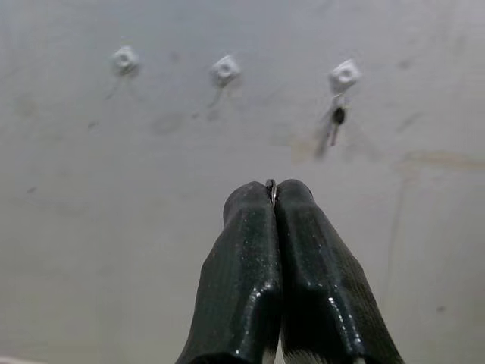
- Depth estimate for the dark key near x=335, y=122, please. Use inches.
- 23.7 inches
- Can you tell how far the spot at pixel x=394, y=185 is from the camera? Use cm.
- 62.3 centimetres
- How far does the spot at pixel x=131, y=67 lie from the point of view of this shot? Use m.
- 0.667 metres
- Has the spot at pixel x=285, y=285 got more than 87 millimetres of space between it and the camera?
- no
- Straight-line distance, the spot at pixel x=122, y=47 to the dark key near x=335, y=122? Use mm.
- 475 millimetres
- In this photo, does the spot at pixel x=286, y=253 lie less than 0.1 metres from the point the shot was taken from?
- yes
